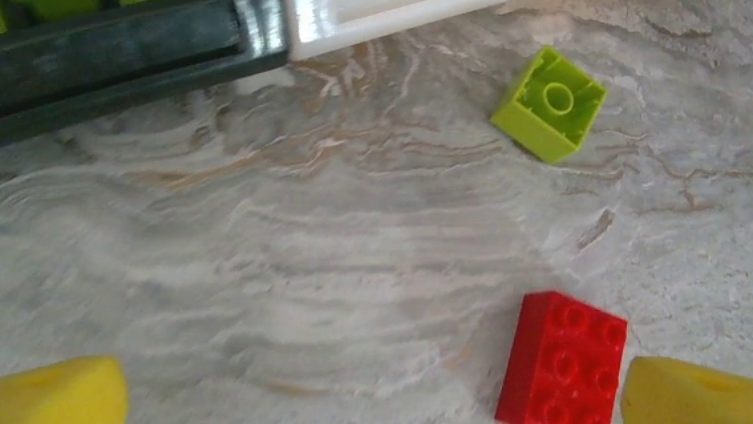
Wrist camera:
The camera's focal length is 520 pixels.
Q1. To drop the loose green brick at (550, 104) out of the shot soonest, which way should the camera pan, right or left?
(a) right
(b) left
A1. b

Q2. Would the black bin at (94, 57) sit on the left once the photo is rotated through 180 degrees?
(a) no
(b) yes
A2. a

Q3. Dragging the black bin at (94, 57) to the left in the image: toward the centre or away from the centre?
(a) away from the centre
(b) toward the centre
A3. a

